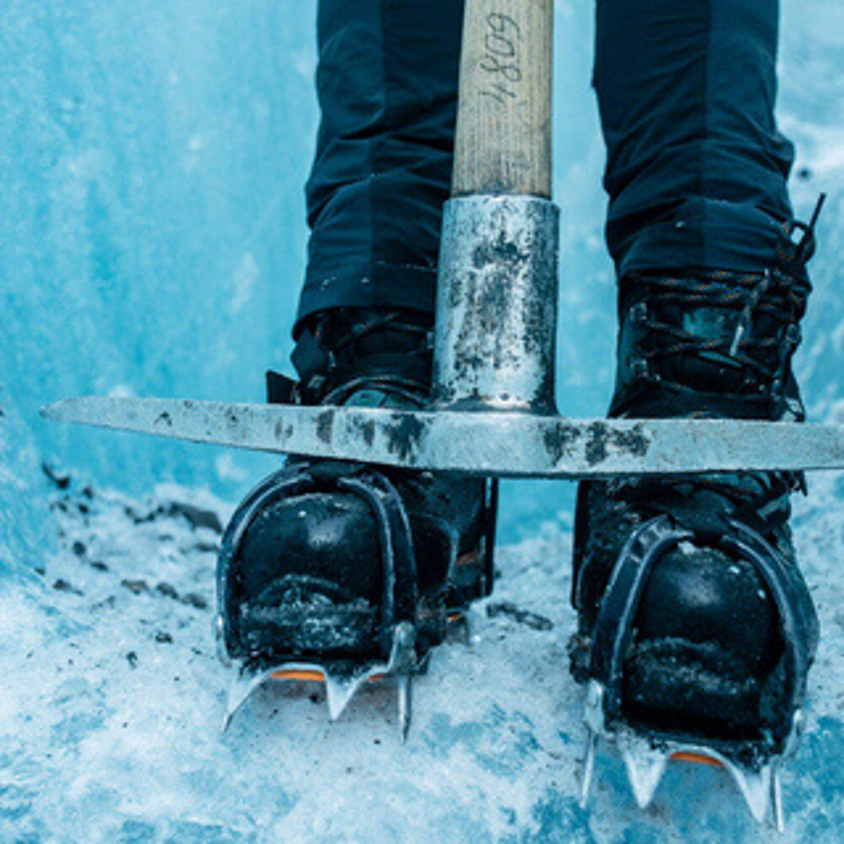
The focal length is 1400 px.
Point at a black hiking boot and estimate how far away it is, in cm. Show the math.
Position in the image: (697, 544)
Endpoints: (650, 797), (708, 275)
Apparent size = √((708 − 650)² + (797 − 275)²) = 525 px
Actual size ≈ 25.2 cm
Depth = focal length × actual size ÷ apparent size = 1400 × 25.2 ÷ 525 = 67.2 cm
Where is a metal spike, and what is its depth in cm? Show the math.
Position in the image: (642, 766)
Endpoints: (629, 731), (650, 803)
Apparent size = √((650 − 629)² + (803 − 731)²) = 75 px
Actual size ≈ 3.4 cm
Depth = focal length × actual size ÷ apparent size = 1400 × 3.4 ÷ 75 = 63.5 cm
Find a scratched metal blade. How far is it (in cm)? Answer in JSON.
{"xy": [518, 436], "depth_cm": 66.8}
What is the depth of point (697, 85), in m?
0.828
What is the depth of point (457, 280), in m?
0.731
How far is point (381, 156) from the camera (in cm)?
88.2
